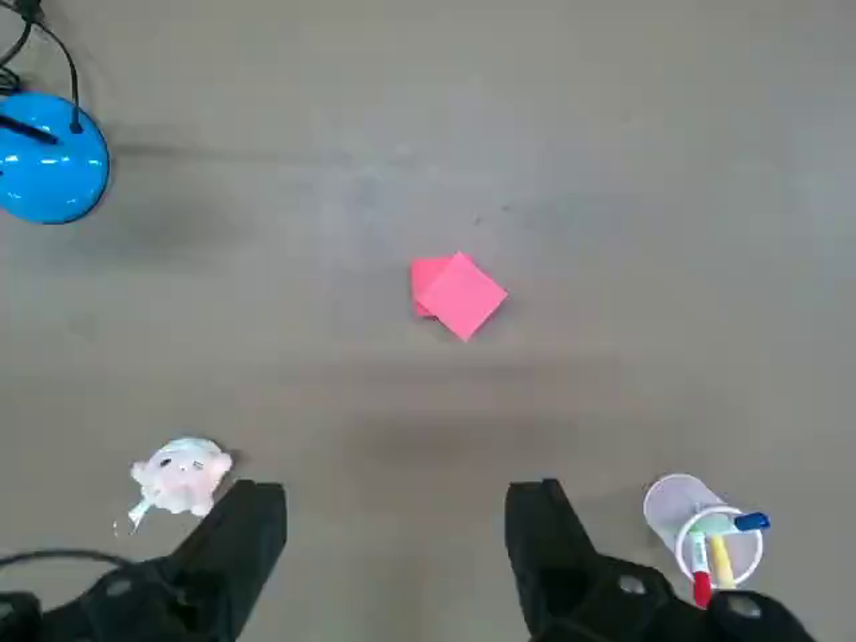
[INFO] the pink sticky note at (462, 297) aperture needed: 5.9 cm.
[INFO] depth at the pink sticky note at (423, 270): 54.0 cm.
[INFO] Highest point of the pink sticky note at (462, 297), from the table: 12.2 cm.
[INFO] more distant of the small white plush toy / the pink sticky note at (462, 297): The small white plush toy.
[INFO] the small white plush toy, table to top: 8.2 cm.
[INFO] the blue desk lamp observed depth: 55.4 cm.
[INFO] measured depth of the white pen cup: 58.0 cm.
